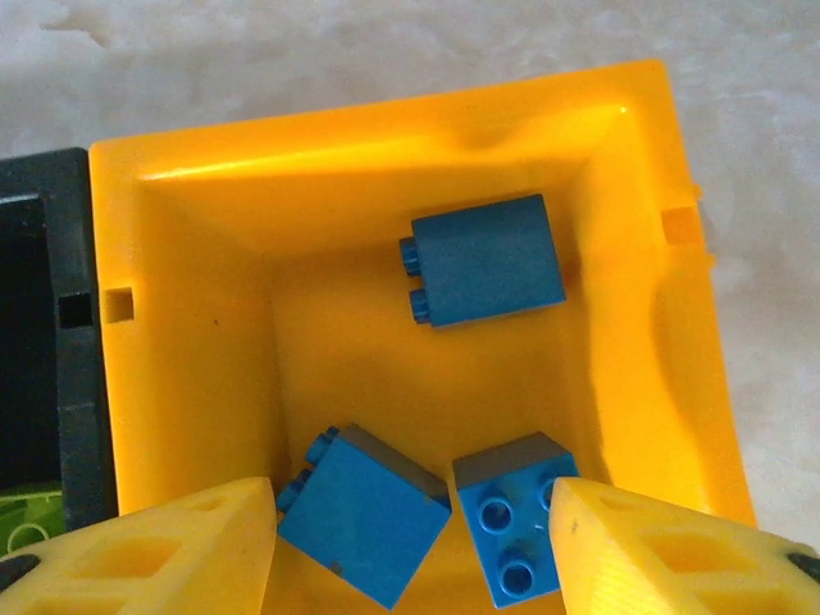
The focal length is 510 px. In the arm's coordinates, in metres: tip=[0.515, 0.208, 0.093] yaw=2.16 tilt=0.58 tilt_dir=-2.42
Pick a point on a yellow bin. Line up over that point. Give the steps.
Yellow bin: pixel (192, 204)
Where the gripper would land: (430, 445)
Gap right in the image ~ -0.051 m
Gap up in the image ~ 0.062 m
Image right, in the arm's axes = (cos(yaw), sin(yaw)) = (cos(2.16), sin(2.16)) = (-0.556, 0.831)
Image up, in the arm's axes = (-sin(yaw), cos(yaw)) = (-0.831, -0.556)
Move = gap right * image right + gap up * image up = -0.051 * (-0.556, 0.831) + 0.062 * (-0.831, -0.556) = (-0.023, -0.077) m
Goal = tip + move = (0.515, 0.208) + (-0.023, -0.077) = (0.492, 0.131) m
Length of the move = sqrt((-0.023)**2 + (-0.077)**2) = 0.080 m
Already lined up (within 0.02 m)? 0.080 >= 0.02, so no
